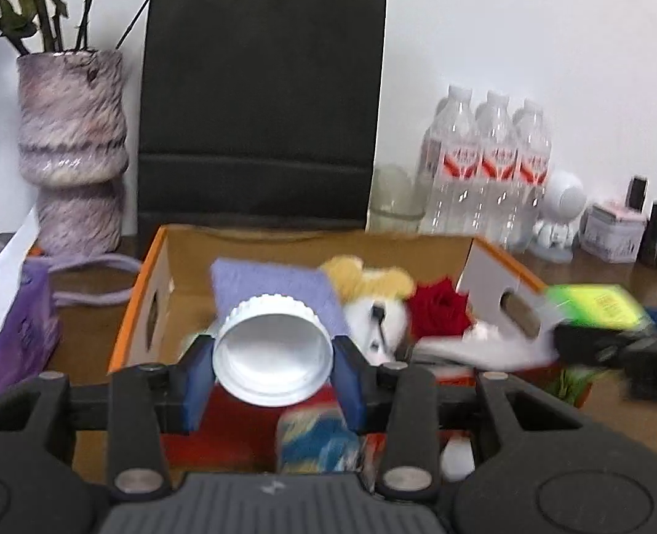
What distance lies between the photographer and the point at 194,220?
485mm

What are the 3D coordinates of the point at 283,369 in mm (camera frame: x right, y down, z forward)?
(-14, 33, 145)

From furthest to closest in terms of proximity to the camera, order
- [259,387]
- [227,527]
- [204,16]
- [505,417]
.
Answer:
1. [204,16]
2. [259,387]
3. [505,417]
4. [227,527]

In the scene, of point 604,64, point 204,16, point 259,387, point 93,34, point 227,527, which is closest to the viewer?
point 227,527

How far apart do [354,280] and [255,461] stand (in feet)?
0.629

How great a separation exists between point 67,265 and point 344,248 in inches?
11.93

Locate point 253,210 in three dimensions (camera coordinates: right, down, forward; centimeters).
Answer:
(-8.2, -6.2, 49.8)

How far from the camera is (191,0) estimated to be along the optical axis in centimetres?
40.2

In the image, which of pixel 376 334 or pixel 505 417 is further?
pixel 376 334

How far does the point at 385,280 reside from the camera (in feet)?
1.285

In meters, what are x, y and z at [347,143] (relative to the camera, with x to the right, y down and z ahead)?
(0.022, -0.132, 0.481)

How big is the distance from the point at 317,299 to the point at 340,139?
0.678ft

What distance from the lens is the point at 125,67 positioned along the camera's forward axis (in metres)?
0.485

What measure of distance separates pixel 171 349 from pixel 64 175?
0.232 m

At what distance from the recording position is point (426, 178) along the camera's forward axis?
0.608 metres

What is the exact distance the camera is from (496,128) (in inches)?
23.27

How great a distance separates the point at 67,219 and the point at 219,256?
7.70 inches

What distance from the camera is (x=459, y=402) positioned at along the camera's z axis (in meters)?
0.100

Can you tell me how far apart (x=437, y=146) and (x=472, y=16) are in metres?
0.201

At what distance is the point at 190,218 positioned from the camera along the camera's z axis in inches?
19.03

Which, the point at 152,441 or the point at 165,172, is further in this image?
the point at 165,172

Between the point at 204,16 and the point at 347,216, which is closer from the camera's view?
the point at 204,16

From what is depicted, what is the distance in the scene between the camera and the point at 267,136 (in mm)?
469
